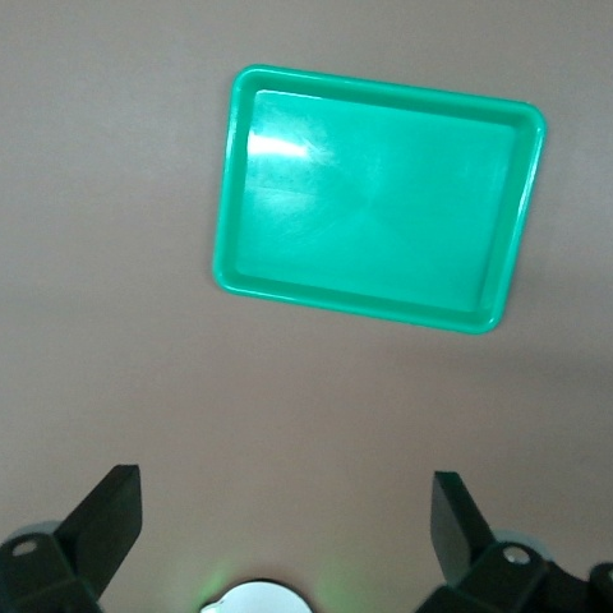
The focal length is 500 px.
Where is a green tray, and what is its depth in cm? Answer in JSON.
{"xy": [377, 197], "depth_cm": 56.7}
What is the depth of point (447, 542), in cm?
13.3
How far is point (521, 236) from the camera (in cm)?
56.5
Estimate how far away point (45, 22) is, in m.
0.553
